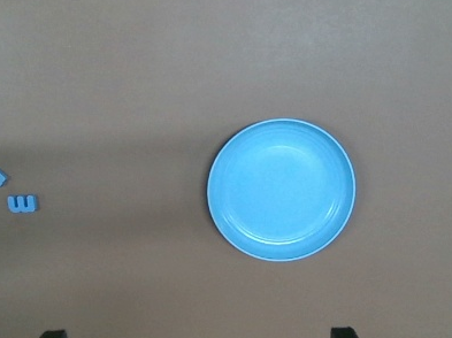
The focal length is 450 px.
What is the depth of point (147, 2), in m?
0.565
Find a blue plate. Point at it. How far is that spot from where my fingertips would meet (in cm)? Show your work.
Where the fingertips would meet: pixel (200, 335), depth ≈ 16.4 cm
Blue plate: pixel (282, 179), depth ≈ 61.1 cm
Ahead = object depth - fingertip depth = 61.1 - 16.4 = 44.7 cm
Right of the fingertips ≈ 8.2 cm
Down from the fingertips ≈ -5.0 cm
Straight-line distance = sqrt(ahead^2 + right^2 + down^2) = sqrt(44.7^2 + 8.2^2 + (-5.0)^2) = 45.7 cm
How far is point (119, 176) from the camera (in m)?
0.614
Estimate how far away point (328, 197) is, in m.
0.613
